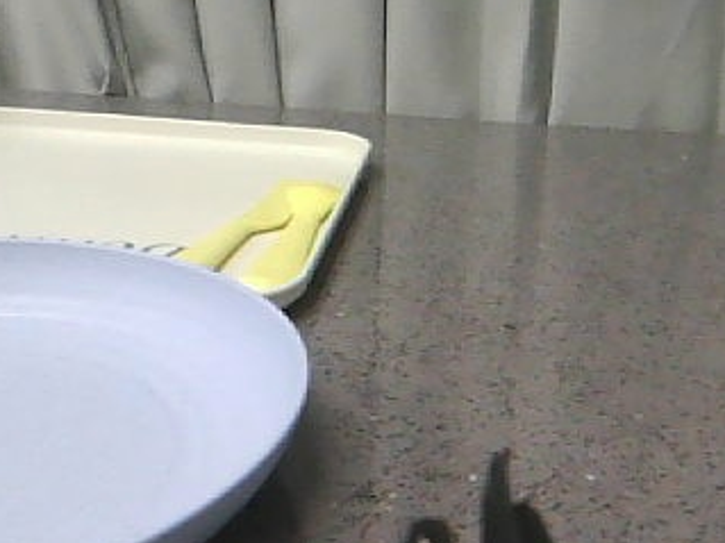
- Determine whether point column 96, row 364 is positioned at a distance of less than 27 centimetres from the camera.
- No.
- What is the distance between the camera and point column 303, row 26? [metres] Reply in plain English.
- The estimated depth of point column 303, row 26 from the camera is 0.761 metres.
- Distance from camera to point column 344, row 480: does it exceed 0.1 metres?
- Yes.
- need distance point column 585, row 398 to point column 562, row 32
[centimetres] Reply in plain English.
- From point column 585, row 398 to point column 562, row 32 it is 40.8 centimetres.
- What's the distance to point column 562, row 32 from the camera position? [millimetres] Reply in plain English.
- Along the camera's viewing axis, point column 562, row 32 is 724 millimetres out.
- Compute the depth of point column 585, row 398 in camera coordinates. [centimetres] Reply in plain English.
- Point column 585, row 398 lies at roughly 37.2 centimetres from the camera.
